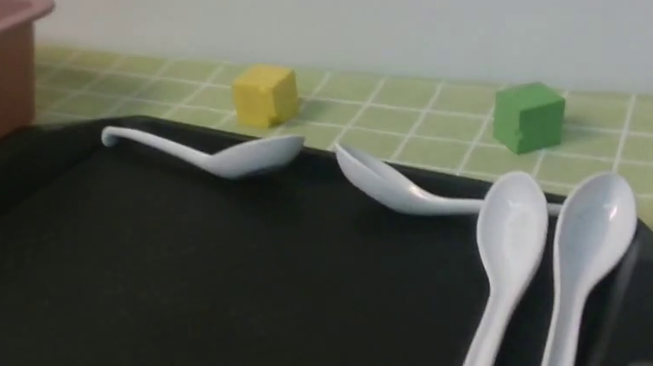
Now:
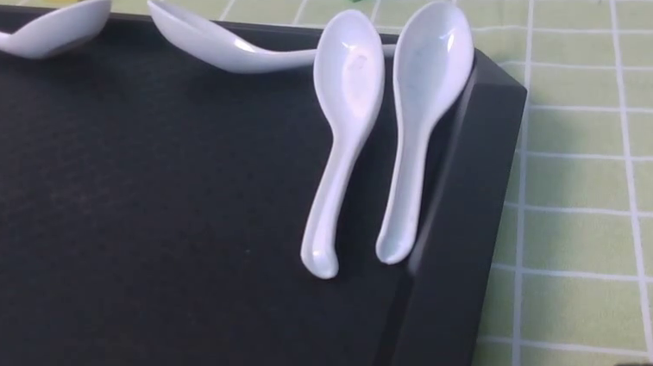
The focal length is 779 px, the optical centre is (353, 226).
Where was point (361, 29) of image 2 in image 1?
[528, 189]
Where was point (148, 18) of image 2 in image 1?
[331, 155]
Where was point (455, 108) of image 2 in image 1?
[614, 275]
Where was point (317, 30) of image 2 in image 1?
[483, 182]
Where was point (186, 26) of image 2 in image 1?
[365, 168]
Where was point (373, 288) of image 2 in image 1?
out of view
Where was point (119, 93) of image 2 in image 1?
[296, 219]
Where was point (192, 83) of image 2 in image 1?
[362, 218]
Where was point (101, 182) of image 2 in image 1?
[274, 303]
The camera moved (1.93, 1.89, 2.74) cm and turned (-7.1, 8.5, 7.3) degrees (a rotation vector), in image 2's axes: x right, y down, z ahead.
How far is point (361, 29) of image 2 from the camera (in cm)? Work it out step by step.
Match in image 1: (528, 189)
Lens distortion: small
Without the rotation = (528, 189) rotated by (7.1, -8.5, -7.3) degrees = (399, 78)
Shift in y = 78 − 29 = 49 px
Pixels from centre = 78 − 226 = -148 px
Depth = (focal length × move down − pixels from centre × move ahead) / shift = (779 × 1.89 − (-148) × 2.74) / 49 = (1472.31 − (-405.52)) / 49 = 1877.83 / 49 = 38.3 cm
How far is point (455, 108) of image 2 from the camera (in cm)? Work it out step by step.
Match in image 1: (614, 275)
Lens distortion: small
Without the rotation = (614, 275) rotated by (7.1, -8.5, -7.3) degrees = (489, 153)
Shift in y = 153 − 108 = 45 px
Pixels from centre = 153 − 226 = -73 px
Depth = (focal length × move down − pixels from centre × move ahead) / shift = (779 × 1.89 − (-73) × 2.74) / 45 = (1472.31 − (-200.02)) / 45 = 1672.33 / 45 = 37.2 cm
